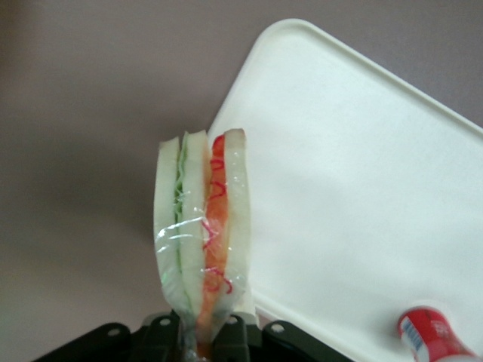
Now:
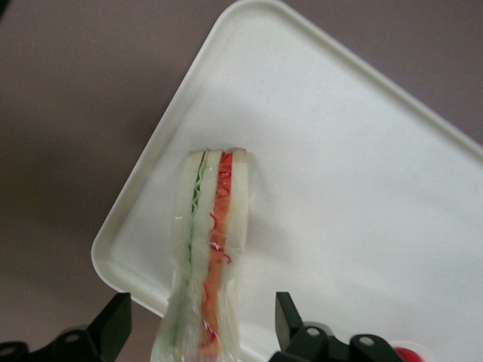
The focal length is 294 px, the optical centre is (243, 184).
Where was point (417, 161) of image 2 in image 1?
[430, 144]
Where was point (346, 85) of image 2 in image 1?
[365, 85]
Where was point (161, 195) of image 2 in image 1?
hidden
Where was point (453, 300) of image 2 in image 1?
[469, 262]
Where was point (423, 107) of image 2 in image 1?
[432, 98]
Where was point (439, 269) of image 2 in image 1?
[454, 236]
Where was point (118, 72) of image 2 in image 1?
[177, 86]
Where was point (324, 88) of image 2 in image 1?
[347, 89]
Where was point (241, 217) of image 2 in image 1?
moved
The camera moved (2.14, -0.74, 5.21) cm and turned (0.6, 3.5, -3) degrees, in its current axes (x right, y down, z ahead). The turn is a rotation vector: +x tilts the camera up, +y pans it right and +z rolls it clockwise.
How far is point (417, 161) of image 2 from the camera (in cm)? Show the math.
Match in image 1: (430, 144)
Lens distortion: small
Corrected for the turn = (430, 144) rotated by (-0.6, -3.5, 3) degrees = (407, 158)
Shift in x = 407 - 417 = -10 px
Pixels from centre = 407 - 243 = 164 px
Depth = (focal length · move right - pixels from centre · move ahead) / shift = (294 · 2.14 - 164 · 5.21) / (-10) = (629.16 - 854.44) / (-10) = -225.28 / (-10) = 22.5 cm
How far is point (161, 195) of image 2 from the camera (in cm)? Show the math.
Match in image 1: hidden, so can't triangulate
Estimated depth ≈ 24.6 cm
